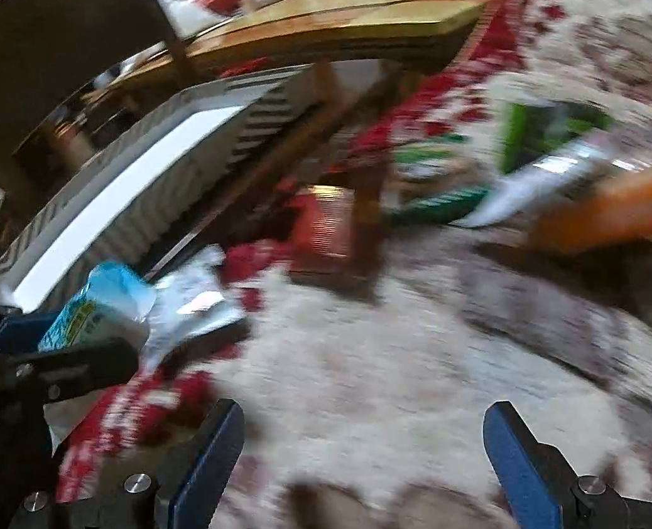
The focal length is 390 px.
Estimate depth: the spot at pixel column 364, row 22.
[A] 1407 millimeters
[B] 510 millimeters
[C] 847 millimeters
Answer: B
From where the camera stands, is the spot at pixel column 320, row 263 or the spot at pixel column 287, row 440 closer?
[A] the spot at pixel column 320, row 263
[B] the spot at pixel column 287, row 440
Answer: B
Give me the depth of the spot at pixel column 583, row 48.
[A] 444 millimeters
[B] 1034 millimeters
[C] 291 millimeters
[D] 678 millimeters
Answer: C
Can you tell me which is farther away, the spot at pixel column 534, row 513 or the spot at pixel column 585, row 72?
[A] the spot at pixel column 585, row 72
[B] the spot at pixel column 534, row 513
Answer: A
